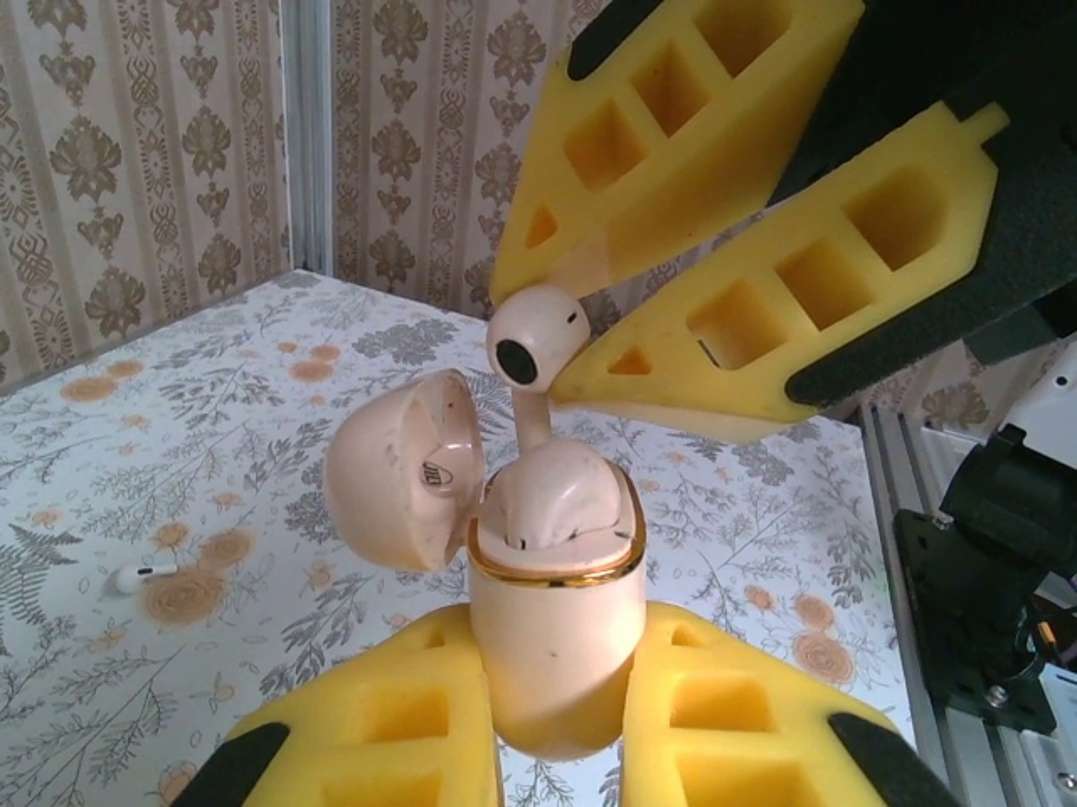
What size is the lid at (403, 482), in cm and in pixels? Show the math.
Physical size: about 2.3 cm
Endpoints: (403, 385), (403, 570)
Size in pixels = 570 - 385 = 185 px
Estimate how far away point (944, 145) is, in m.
0.076
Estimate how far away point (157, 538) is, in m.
0.423
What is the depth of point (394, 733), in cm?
6.9
